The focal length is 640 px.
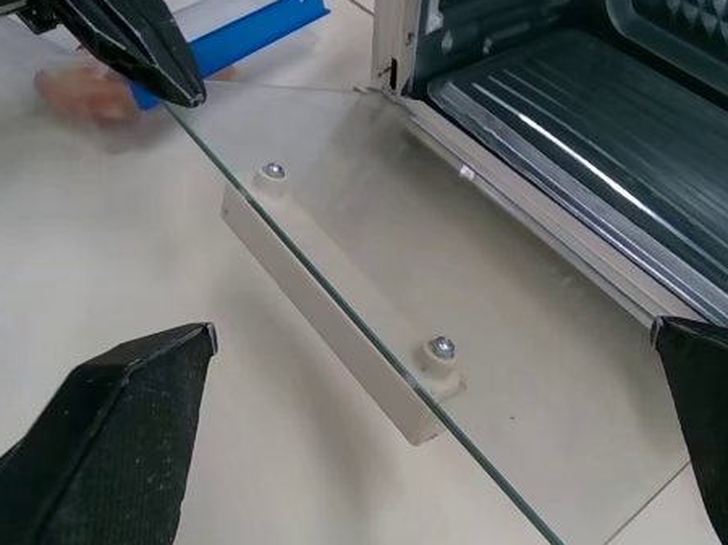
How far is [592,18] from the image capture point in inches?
15.84

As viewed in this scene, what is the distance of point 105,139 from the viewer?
365 millimetres

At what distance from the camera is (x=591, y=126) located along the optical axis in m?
0.334

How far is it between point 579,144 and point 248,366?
0.649ft

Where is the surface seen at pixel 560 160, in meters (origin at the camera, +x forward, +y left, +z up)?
(0.312, -0.098, 0.055)

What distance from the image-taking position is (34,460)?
63mm

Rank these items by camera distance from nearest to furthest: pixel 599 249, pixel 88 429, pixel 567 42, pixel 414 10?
pixel 88 429, pixel 599 249, pixel 414 10, pixel 567 42

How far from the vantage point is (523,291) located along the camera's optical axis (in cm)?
29.5

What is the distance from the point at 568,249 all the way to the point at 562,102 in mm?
109

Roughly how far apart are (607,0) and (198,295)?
0.312 m

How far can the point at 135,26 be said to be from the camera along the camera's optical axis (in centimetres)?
23.6

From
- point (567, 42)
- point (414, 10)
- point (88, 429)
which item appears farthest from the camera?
point (567, 42)

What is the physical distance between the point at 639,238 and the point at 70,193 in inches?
10.99

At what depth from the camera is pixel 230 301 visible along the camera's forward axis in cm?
28.8

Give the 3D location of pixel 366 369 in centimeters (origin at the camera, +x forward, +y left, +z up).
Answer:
(25.7, -0.1, -3.9)

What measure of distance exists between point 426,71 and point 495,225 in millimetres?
96

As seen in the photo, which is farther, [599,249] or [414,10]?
[414,10]

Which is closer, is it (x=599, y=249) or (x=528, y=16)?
(x=599, y=249)

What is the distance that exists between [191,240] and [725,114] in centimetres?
30.5

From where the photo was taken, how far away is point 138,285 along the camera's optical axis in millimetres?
294

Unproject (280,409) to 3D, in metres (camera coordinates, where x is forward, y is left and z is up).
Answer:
(0.252, 0.032, -0.054)

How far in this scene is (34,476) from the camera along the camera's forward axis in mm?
62
